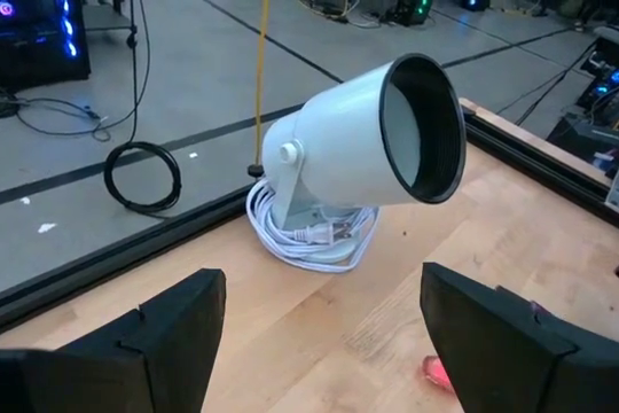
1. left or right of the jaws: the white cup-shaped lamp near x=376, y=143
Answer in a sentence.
The white cup-shaped lamp near x=376, y=143 lies to the gripper's right.
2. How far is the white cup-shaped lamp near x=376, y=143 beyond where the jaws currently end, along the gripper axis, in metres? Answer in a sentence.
Along the gripper's pointing direction, the white cup-shaped lamp near x=376, y=143 lies ahead of the fingertips by 0.145 m.
